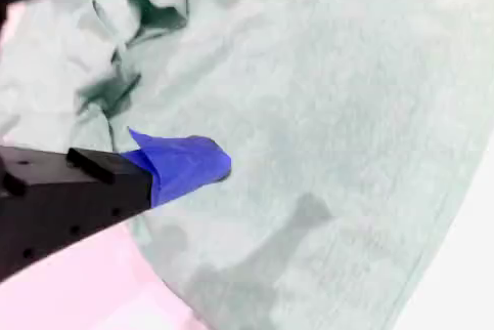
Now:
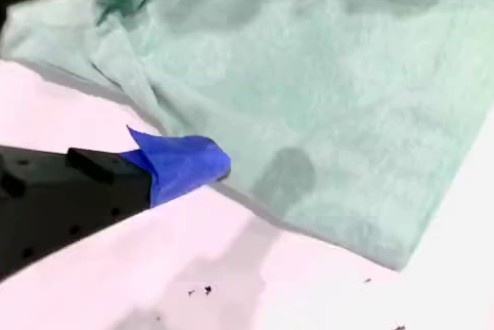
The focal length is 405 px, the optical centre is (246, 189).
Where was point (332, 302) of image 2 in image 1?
out of view
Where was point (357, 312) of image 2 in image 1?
out of view
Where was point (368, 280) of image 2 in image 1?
out of view
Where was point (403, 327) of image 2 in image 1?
out of view
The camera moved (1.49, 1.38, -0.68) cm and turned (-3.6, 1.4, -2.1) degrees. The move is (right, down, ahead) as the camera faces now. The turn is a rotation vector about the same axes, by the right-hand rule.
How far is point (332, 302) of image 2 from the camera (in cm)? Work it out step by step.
Same point in image 1: out of view, so can't triangulate
Estimated depth ≈ 12.5 cm
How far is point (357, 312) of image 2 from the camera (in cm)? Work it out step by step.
Same point in image 1: out of view, so can't triangulate
Estimated depth ≈ 12.2 cm
